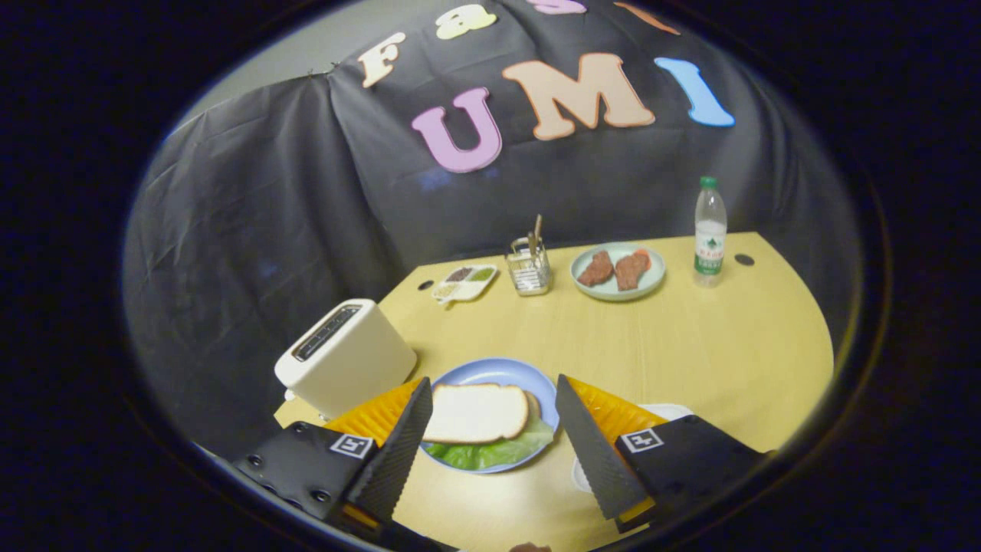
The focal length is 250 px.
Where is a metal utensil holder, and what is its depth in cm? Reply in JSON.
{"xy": [529, 269], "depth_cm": 51.0}
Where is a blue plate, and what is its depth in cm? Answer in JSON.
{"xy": [499, 370], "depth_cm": 35.9}
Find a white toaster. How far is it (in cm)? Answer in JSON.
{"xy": [349, 361], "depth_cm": 31.4}
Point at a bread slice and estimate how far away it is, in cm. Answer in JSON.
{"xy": [481, 411], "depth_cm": 28.4}
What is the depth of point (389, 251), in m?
1.011
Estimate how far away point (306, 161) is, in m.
0.640
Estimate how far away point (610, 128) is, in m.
0.489
